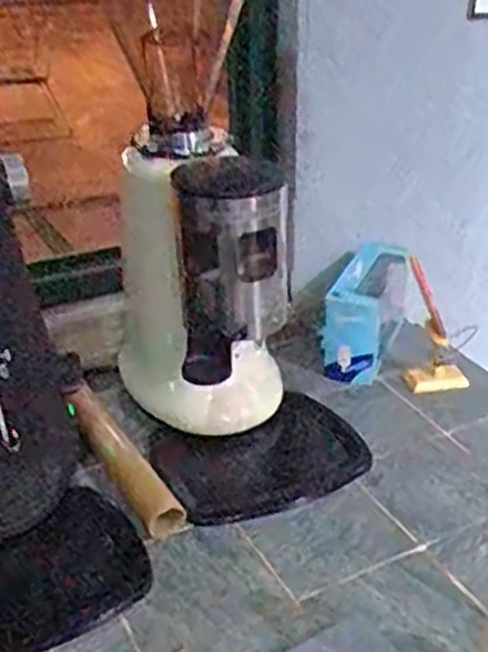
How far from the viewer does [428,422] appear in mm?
1027

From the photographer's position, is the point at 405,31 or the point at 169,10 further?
the point at 405,31

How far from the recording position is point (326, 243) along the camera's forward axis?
4.389ft

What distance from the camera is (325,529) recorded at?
0.86 meters

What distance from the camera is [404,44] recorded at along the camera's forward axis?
1.23 metres

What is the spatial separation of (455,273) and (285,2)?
1.969 ft

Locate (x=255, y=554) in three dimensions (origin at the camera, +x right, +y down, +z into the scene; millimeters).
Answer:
(12, 238, 829)

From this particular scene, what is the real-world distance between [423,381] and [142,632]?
1.733 ft

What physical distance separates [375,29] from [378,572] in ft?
2.61

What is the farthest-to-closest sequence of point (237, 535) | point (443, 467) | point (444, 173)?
1. point (444, 173)
2. point (443, 467)
3. point (237, 535)

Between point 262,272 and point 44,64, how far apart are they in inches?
26.65

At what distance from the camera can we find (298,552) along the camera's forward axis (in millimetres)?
830

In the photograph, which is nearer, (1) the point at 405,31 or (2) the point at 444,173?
(1) the point at 405,31

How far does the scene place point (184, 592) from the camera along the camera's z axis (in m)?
0.79

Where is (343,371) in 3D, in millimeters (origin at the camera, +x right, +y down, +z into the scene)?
(140, 64, 1127)

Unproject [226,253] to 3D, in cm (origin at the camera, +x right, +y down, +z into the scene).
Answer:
(-1.8, -7.7, 88.5)

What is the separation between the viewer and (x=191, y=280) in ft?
3.03

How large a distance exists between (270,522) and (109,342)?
1.272ft

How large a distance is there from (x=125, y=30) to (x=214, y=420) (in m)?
0.46

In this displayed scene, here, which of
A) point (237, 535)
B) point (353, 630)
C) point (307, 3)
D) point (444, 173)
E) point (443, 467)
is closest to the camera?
point (353, 630)

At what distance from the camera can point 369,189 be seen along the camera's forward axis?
4.378ft

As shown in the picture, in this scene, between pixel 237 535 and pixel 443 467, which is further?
pixel 443 467

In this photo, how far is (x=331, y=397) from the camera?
1.12m
